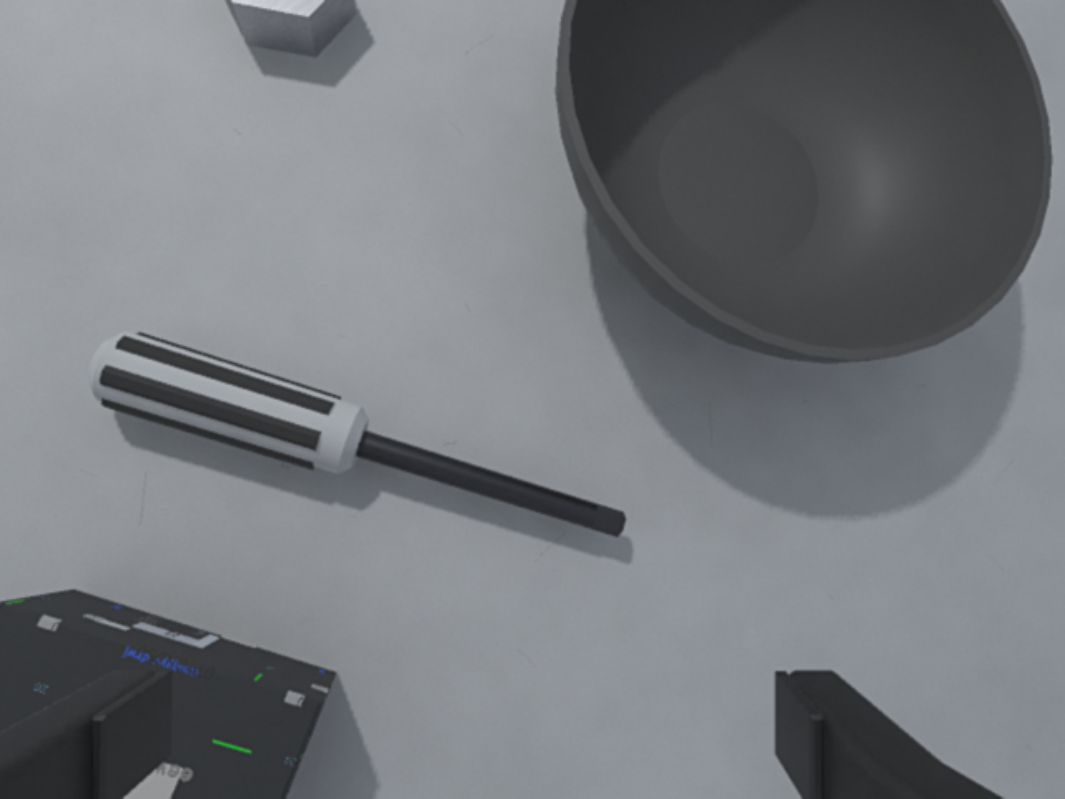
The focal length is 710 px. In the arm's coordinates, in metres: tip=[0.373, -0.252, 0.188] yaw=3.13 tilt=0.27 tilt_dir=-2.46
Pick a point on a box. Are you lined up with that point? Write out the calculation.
Box: at (215, 693)
Where the gripper would land: (441, 623)
Gap right in the picture ≈ -0.054 m
Gap up in the picture ≈ -0.010 m
Picture right, in the arm's axes = (cos(yaw), sin(yaw)) = (cos(3.13), sin(3.13)) = (-1.000, 0.012)
Picture up, in the arm's axes = (-sin(yaw), cos(yaw)) = (-0.012, -1.000)
Move = gap right · picture right + gap up · picture up = -0.054 · (-1.000, 0.012) + (-0.010) · (-0.012, -1.000) = (0.054, 0.009) m
Target = tip + move = (0.373, -0.252) + (0.054, 0.009) = (0.427, -0.243) m
Distance to move = √(0.054² + 0.009²) = 0.055 m
Lined up (within 0.02 m)? 0.055 ≥ 0.02, so no
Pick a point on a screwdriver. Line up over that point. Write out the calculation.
Screwdriver: at (295, 423)
Where the gripper would land: (441, 623)
Gap right in the picture ≈ -0.044 m
Gap up in the picture ≈ 0.057 m
Picture right, in the arm's axes = (cos(yaw), sin(yaw)) = (cos(3.13), sin(3.13)) = (-1.000, 0.012)
Picture up, in the arm's axes = (-sin(yaw), cos(yaw)) = (-0.012, -1.000)
Move = gap right · picture right + gap up · picture up = -0.044 · (-1.000, 0.012) + 0.057 · (-0.012, -1.000) = (0.043, -0.058) m
Target = tip + move = (0.373, -0.252) + (0.043, -0.058) = (0.416, -0.310) m
Distance to move = √(0.043² + (-0.058)²) = 0.072 m
Lined up to begin with (within 0.02 m)? 0.072 ≥ 0.02, so no
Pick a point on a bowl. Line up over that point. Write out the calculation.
Bowl: at (809, 163)
Where the gripper would land: (441, 623)
Gap right in the picture ≈ 0.134 m
Gap up in the picture ≈ 0.168 m
Picture right, in the arm's axes = (cos(yaw), sin(yaw)) = (cos(3.13), sin(3.13)) = (-1.000, 0.012)
Picture up, in the arm's axes = (-sin(yaw), cos(yaw)) = (-0.012, -1.000)
Move = gap right · picture right + gap up · picture up = 0.134 · (-1.000, 0.012) + 0.168 · (-0.012, -1.000) = (-0.136, -0.166) m
Target = tip + move = (0.373, -0.252) + (-0.136, -0.166) = (0.237, -0.418) m
Distance to move = √((-0.136)² + (-0.166)²) = 0.215 m
Lined up to begin with (within 0.02 m)? 0.215 ≥ 0.02, so no
